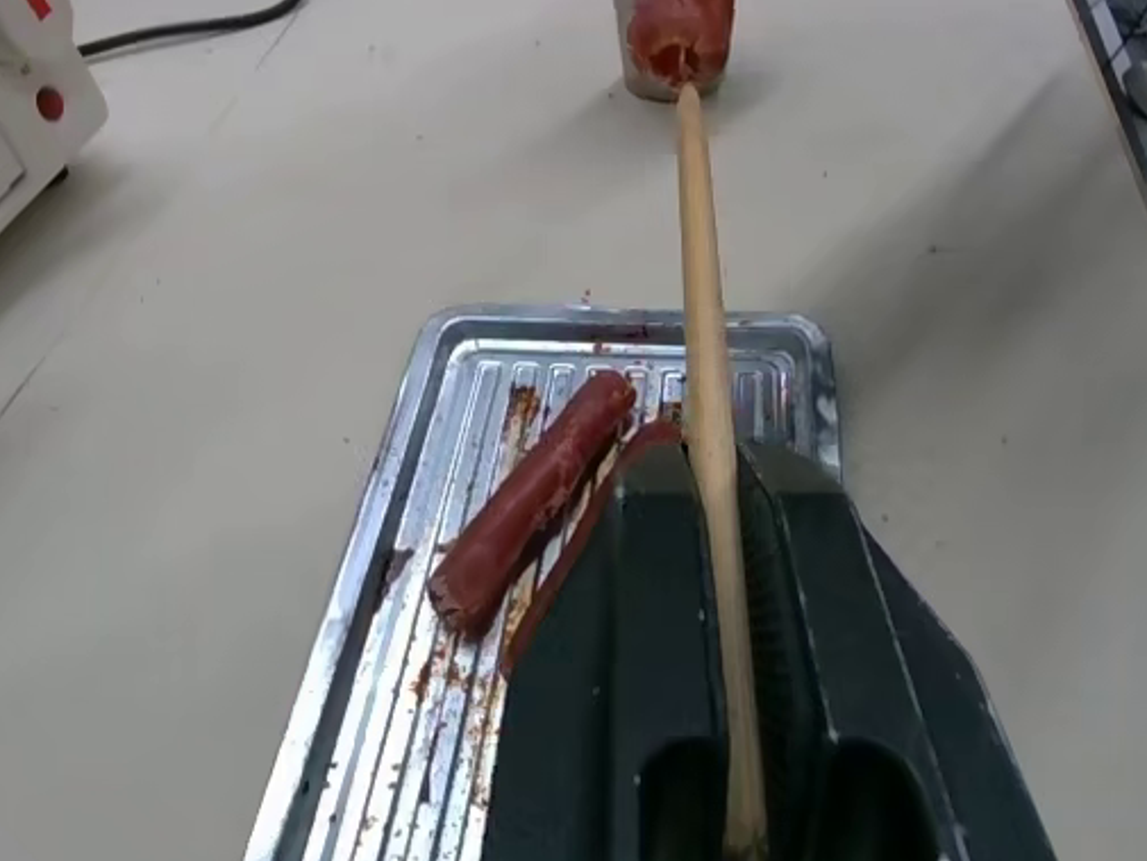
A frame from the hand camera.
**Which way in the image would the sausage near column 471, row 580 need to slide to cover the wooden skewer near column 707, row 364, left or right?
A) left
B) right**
B

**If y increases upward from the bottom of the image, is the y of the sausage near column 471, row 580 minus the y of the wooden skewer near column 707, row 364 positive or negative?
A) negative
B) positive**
A

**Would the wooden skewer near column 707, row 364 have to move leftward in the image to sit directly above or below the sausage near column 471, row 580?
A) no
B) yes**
B

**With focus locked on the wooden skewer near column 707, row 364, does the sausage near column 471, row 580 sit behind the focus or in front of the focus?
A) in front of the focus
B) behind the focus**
B

